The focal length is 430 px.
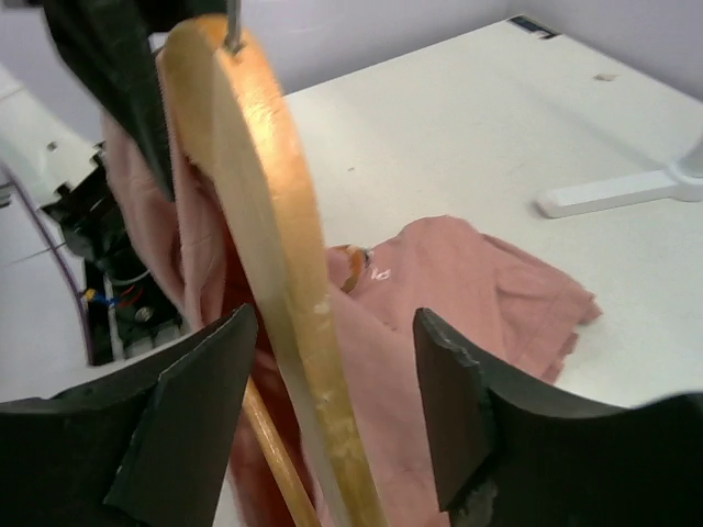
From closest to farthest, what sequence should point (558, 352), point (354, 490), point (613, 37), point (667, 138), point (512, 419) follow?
point (512, 419)
point (354, 490)
point (558, 352)
point (667, 138)
point (613, 37)

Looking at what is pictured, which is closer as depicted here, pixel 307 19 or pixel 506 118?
pixel 506 118

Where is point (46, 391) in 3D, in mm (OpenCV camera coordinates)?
(-317, 126, 442)

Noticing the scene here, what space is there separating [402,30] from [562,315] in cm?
64.8

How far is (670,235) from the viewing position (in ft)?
1.54

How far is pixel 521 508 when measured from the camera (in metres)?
0.07

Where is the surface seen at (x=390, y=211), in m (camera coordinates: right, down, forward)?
(0.049, -0.075, 0.547)

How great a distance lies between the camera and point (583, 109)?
63.3 centimetres

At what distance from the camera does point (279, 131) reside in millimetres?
94

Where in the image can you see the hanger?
(264, 231)

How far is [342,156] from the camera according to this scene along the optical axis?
63.0 cm

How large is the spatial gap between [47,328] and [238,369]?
0.48 m

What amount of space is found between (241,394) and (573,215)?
48.4 centimetres

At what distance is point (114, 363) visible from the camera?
453 millimetres

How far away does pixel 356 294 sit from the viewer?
1.383ft

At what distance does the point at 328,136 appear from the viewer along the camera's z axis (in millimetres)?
665

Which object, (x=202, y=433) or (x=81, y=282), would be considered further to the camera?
(x=81, y=282)

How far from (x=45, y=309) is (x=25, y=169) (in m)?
0.20
